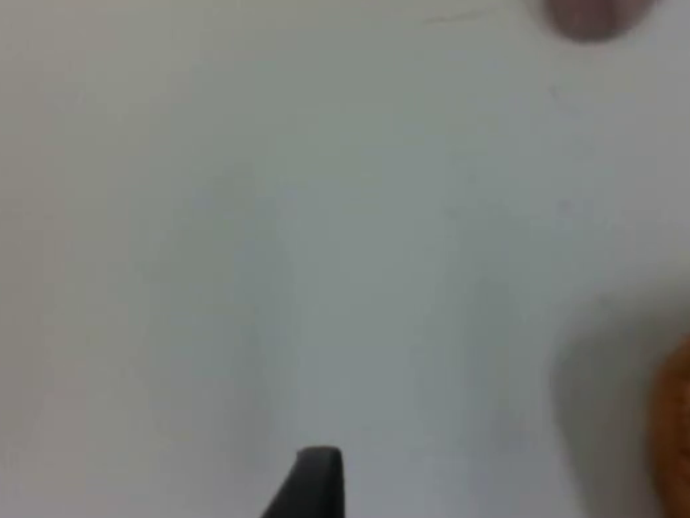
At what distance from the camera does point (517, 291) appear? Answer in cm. About 41.5 centimeters
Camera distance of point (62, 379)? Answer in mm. About 361 millimeters
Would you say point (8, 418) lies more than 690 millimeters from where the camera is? No
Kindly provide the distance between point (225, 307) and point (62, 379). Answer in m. About 0.078 meters
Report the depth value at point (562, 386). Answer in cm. About 40.0 centimeters
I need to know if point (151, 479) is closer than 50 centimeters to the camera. Yes
